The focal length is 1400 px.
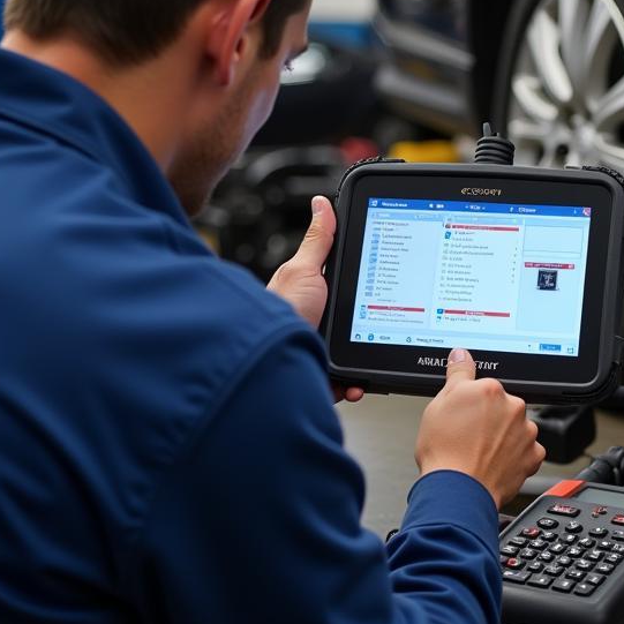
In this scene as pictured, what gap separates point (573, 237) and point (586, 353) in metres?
0.13

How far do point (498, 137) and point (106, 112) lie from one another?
748 millimetres

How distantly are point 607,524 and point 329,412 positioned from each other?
575 mm

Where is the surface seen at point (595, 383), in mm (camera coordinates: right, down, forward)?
(287, 72, 1422)

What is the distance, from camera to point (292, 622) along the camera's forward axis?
0.90m

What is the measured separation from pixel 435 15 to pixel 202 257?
2.13m

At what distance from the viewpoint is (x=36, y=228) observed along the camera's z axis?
88 centimetres

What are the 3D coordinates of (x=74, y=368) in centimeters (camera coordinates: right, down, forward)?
(-14, 3, 86)

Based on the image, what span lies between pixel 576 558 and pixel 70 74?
0.68 meters

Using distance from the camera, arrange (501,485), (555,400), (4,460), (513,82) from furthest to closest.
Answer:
(513,82)
(555,400)
(501,485)
(4,460)

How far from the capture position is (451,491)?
46.0 inches

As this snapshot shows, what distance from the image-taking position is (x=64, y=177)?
0.93 m

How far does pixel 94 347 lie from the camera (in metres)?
0.86

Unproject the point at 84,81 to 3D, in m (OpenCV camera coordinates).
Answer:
(-0.17, -0.17, 1.01)

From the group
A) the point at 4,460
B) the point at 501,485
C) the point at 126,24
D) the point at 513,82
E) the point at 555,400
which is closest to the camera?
the point at 4,460

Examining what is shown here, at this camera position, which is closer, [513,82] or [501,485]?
[501,485]

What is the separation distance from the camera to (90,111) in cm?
97

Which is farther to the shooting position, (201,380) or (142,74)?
(142,74)

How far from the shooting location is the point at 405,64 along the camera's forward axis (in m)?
3.22

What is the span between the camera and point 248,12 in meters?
1.03

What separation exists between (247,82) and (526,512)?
0.60 metres

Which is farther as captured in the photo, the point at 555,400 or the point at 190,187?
the point at 555,400

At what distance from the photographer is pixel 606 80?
2.31 meters
